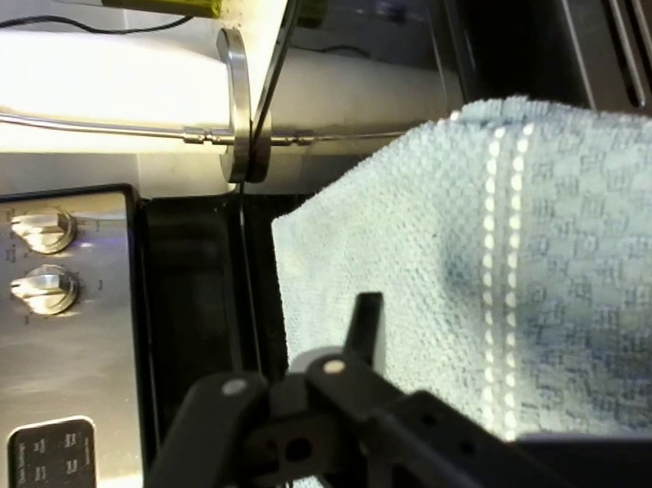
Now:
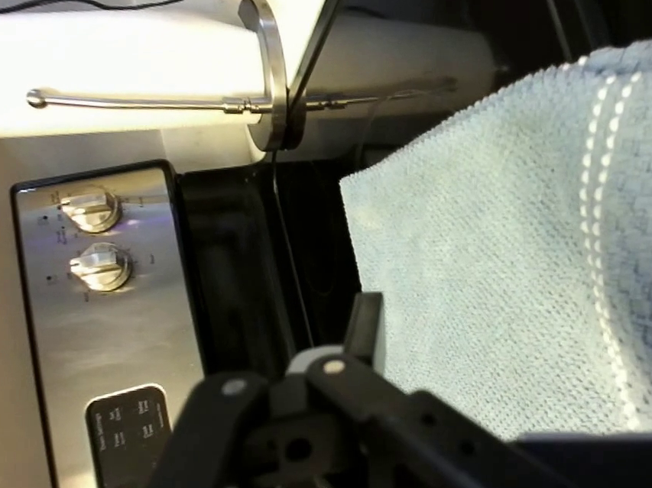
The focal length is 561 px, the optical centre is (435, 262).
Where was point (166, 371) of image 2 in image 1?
[99, 404]
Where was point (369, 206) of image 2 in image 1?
[292, 252]
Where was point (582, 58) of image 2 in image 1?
[454, 113]
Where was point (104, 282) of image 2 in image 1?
[47, 305]
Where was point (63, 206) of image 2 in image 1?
[15, 224]
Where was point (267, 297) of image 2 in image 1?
[222, 332]
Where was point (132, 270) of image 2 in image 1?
[78, 295]
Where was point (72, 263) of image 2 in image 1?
[14, 283]
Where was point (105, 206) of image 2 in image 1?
[58, 227]
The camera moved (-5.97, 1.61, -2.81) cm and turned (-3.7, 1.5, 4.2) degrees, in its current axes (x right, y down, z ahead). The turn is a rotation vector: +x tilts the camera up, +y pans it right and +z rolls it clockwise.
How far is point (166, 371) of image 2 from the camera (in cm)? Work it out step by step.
Match in image 1: (99, 404)
Lens distortion: small
Without the rotation = (99, 404) rotated by (3.7, -1.5, -4.2) degrees = (94, 393)
Shift in x = 94 - 166 = -72 px
Pixels from centre = 94 - 435 = -341 px
Depth = (focal length * move right - pixels from centre * move ahead) / shift = (561 * (-5.97) - (-341) * (-2.81)) / (-72) = (-3349.17 - 958.21) / (-72) = -4307.38 / (-72) = 59.8 cm
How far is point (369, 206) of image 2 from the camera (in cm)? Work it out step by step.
Match in image 1: (292, 252)
Lens distortion: small
Without the rotation = (292, 252) rotated by (3.7, -1.5, -4.2) degrees = (274, 227)
Shift in x = 274 - 369 = -95 px
Pixels from centre = 274 - 435 = -161 px
Depth = (focal length * move right - pixels from centre * move ahead) / shift = (561 * (-5.97) - (-161) * (-2.81)) / (-95) = (-3349.17 - 452.41) / (-95) = -3801.58 / (-95) = 40.0 cm
